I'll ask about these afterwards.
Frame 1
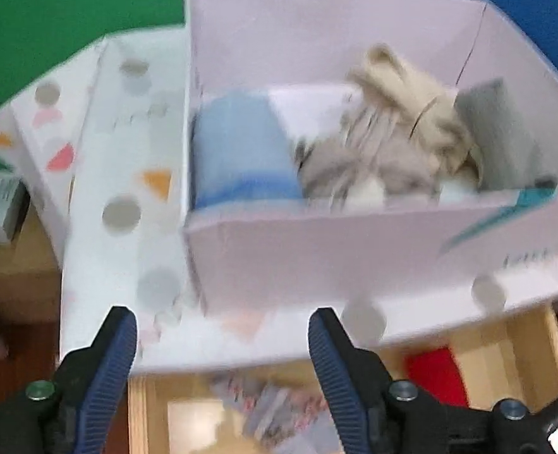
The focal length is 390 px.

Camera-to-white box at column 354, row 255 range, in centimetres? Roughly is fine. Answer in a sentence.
The depth at the white box at column 354, row 255 is 20 cm.
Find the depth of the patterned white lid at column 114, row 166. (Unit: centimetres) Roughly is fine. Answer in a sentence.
Measured from the camera, the patterned white lid at column 114, row 166 is 31 cm away.
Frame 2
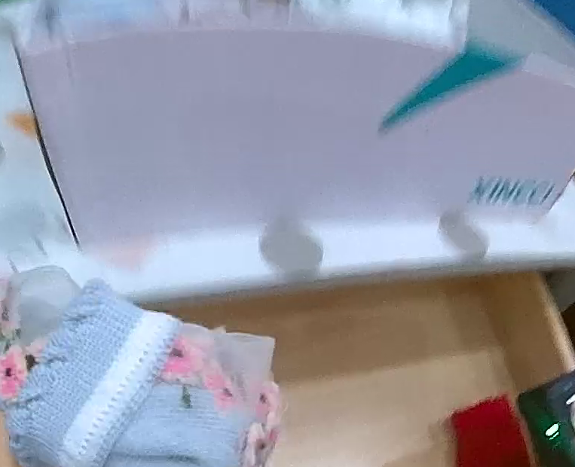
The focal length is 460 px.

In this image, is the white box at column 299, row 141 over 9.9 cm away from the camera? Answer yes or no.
yes
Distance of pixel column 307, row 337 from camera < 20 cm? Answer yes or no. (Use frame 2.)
no
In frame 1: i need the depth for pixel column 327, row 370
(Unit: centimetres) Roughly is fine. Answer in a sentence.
Seen from the camera, pixel column 327, row 370 lies at a depth of 10 cm.
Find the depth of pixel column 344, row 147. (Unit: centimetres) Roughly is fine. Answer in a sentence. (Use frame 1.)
Seen from the camera, pixel column 344, row 147 lies at a depth of 22 cm.
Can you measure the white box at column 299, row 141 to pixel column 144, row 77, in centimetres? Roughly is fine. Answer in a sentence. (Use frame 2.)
Measured point to point, the white box at column 299, row 141 and pixel column 144, row 77 are 7 cm apart.
